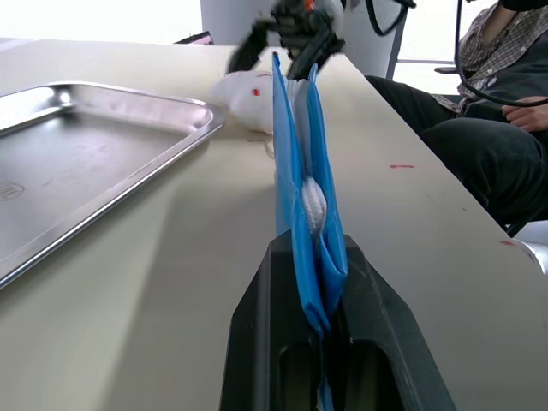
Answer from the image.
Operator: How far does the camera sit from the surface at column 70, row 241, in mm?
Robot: roughly 187 millimetres
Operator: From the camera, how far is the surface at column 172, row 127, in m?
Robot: roughly 0.313 metres
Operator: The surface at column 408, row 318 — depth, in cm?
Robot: roughly 6.4 centimetres
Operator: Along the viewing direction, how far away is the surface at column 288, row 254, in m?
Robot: roughly 0.074 metres
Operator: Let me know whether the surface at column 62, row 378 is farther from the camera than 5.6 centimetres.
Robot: yes
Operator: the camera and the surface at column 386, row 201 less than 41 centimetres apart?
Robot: yes
